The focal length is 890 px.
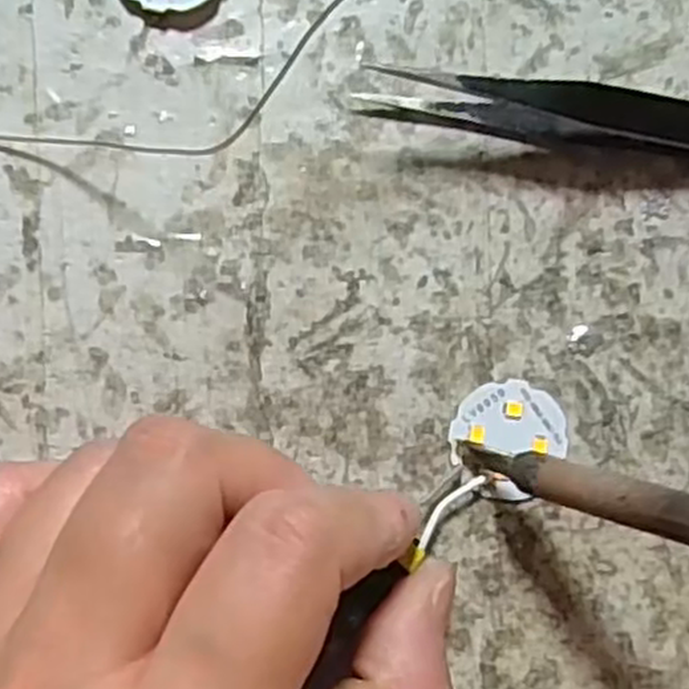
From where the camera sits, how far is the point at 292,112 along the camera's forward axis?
183 millimetres

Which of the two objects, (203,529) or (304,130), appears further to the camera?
(304,130)

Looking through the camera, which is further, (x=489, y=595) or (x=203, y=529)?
(x=489, y=595)

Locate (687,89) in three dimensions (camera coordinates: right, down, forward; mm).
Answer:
(71, -53, 191)

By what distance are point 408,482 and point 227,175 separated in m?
0.072

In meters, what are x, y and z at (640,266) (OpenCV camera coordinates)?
(0.061, -0.016, 0.188)

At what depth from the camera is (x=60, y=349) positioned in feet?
0.580

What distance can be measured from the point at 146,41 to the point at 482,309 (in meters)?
0.087

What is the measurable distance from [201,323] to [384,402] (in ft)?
0.133

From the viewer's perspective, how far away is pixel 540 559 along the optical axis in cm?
18.3

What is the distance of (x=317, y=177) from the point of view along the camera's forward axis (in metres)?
0.183

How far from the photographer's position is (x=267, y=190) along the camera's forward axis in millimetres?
182

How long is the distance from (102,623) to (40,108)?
106mm

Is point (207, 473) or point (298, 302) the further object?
point (298, 302)

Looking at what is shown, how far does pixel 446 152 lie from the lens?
18.5cm

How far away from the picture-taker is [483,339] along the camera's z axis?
0.603ft

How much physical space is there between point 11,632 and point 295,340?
7.8 cm

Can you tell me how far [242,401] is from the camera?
179 millimetres

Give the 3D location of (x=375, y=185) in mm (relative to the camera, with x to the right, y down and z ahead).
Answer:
(6, -32, 183)

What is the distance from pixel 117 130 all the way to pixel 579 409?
0.110 meters

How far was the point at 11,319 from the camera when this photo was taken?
17.6 cm
